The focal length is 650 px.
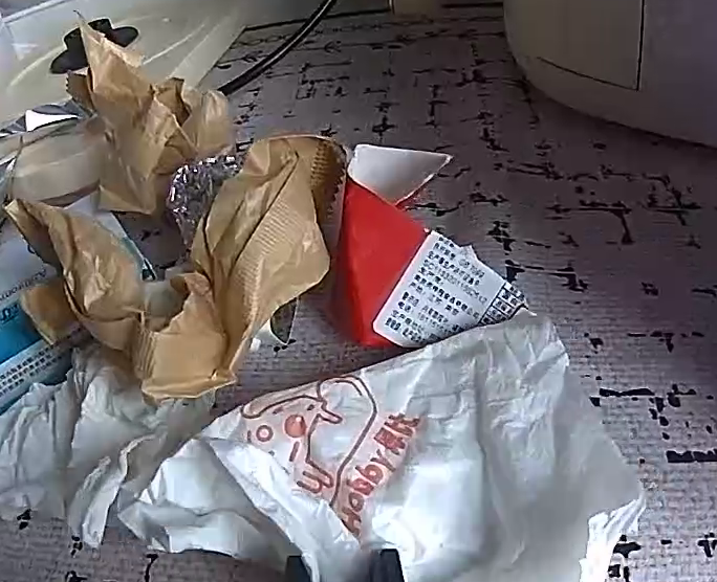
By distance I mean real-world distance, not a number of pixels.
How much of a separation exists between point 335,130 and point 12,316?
15.6 centimetres

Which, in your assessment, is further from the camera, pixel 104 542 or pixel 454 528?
pixel 104 542

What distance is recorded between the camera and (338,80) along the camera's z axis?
0.318 metres

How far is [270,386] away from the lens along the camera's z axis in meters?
0.172

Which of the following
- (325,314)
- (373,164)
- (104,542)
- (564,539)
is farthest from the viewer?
(325,314)

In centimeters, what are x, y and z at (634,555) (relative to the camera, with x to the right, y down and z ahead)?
(6.1, 5.5, 12.2)

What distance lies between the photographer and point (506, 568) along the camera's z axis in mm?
115

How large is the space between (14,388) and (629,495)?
173mm

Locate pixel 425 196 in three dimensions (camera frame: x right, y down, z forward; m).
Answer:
(0.024, -0.034, 0.227)

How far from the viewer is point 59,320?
0.510ft

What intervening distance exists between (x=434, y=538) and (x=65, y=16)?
1.540 feet

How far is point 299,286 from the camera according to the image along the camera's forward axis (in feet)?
0.522

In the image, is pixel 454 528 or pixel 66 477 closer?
pixel 454 528

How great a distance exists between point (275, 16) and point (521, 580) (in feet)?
1.292

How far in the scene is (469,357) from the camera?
15.0 cm

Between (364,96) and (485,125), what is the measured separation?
67 mm

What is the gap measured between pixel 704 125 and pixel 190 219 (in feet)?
0.615

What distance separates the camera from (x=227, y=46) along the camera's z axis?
34.5 centimetres

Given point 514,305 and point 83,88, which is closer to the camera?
point 514,305

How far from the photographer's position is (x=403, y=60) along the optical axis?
1.068 feet

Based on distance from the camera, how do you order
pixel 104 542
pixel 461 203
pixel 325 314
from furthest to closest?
pixel 461 203 > pixel 325 314 > pixel 104 542

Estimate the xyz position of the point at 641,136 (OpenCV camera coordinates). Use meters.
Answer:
(0.115, -0.067, 0.243)

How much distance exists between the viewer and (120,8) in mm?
419
